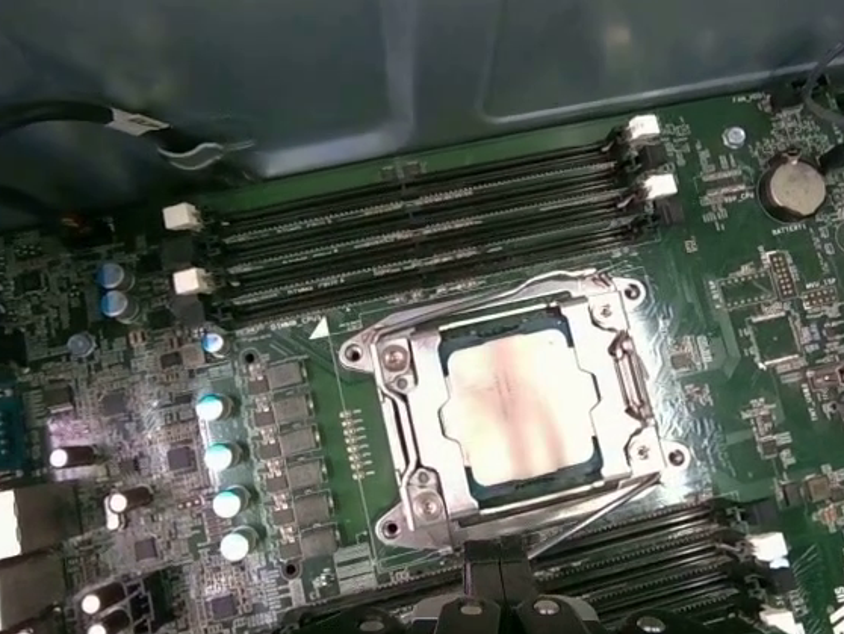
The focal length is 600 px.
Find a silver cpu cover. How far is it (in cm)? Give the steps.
Location: (493, 406)
Endpoints: (387, 436), (645, 376)
Apparent size = √((645 − 387)² + (436 − 376)²) = 265 px
True size ≈ 8.4 cm
Distance from the camera = focal length × true size / apparent size = 600 × 8.4 / 265 = 19.0 cm
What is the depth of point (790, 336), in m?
0.20
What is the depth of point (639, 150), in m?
0.19
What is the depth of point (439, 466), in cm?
18.3
